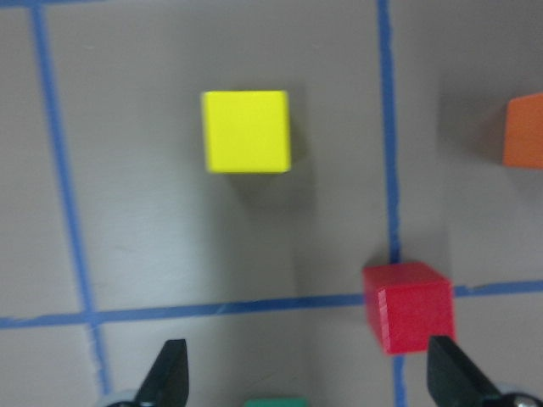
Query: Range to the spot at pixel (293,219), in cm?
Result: I'd say 29.8 centimetres.
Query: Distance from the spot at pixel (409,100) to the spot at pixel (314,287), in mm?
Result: 157 millimetres
